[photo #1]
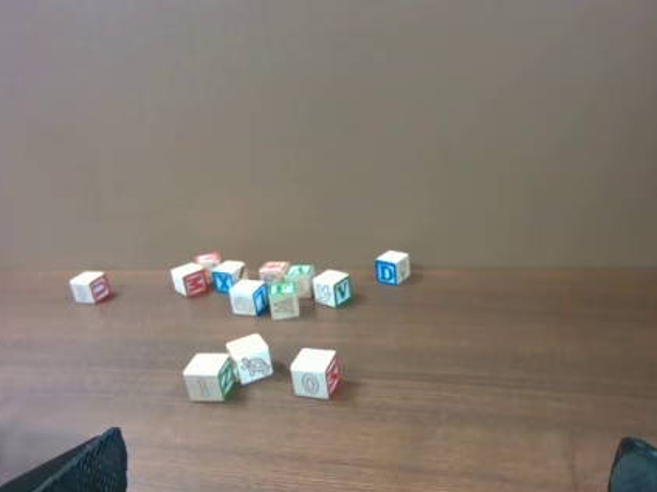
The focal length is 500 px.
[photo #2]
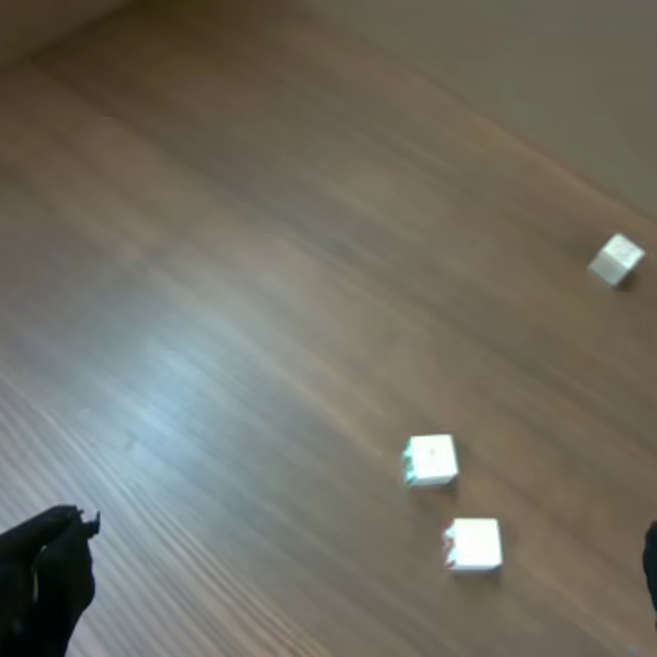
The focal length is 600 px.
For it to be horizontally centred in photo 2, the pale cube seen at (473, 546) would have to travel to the left.
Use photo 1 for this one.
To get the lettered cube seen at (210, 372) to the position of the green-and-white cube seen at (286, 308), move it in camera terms 4.1 centimetres right, 4.4 centimetres up and 13.4 centimetres forward.
